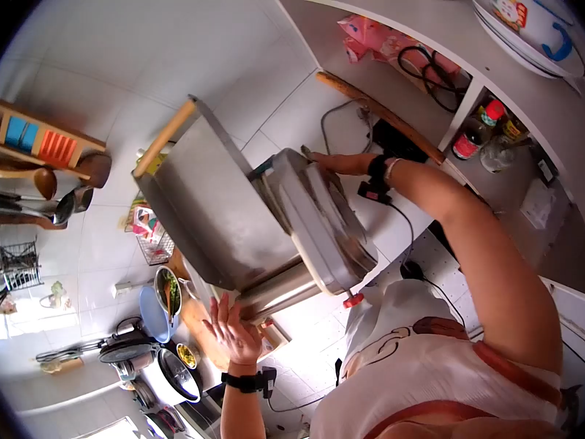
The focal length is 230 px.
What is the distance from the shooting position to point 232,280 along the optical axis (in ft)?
1.340

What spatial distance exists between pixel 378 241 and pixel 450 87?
49.8cm

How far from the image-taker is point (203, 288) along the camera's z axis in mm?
373

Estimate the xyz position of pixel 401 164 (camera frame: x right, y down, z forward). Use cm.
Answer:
(18.4, -9.4, 34.2)

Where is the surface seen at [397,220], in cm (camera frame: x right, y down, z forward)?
(28.0, 0.1, 55.2)

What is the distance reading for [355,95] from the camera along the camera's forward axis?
0.574 metres

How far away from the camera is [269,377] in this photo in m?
0.366

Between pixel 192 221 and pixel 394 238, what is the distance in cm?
48.3

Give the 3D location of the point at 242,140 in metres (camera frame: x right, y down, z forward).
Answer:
(-0.174, -0.269, 0.724)

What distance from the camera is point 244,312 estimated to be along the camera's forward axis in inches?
15.49

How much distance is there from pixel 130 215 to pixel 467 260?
810 mm

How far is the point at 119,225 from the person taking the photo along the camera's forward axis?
1.889 ft

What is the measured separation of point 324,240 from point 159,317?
1.120m

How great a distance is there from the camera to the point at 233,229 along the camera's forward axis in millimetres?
371

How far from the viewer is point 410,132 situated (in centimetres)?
50.4

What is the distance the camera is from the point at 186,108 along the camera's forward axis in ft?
0.893

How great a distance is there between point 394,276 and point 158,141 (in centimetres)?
122.2
